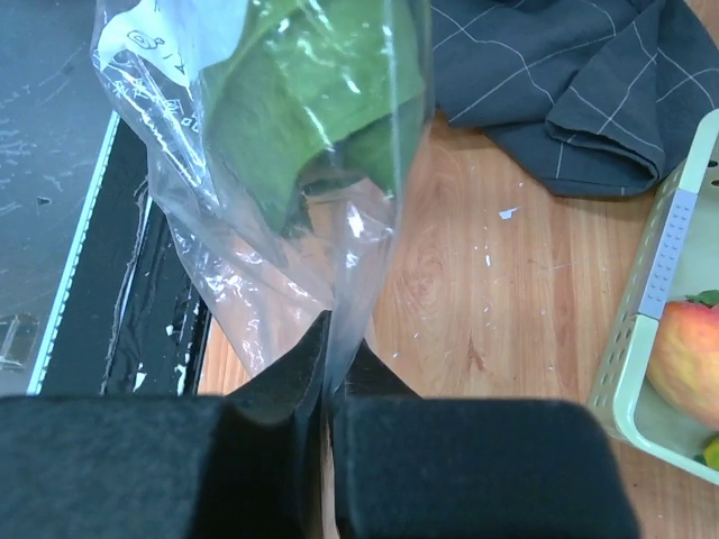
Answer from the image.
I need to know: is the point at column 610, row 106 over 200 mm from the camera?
Yep

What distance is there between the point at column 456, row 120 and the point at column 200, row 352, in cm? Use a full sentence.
A straight line from the point at column 456, row 120 to the point at column 200, row 352 would be 26.8 cm long.

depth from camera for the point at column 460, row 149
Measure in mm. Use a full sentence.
The estimated depth of the point at column 460, row 149 from the camera is 365 mm.

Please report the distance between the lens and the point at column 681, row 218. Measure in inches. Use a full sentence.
The point at column 681, row 218 has a depth from the camera of 9.5 in.

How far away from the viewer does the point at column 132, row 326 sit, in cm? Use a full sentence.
The point at column 132, row 326 is at a depth of 35.0 cm.

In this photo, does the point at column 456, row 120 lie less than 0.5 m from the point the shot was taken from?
Yep

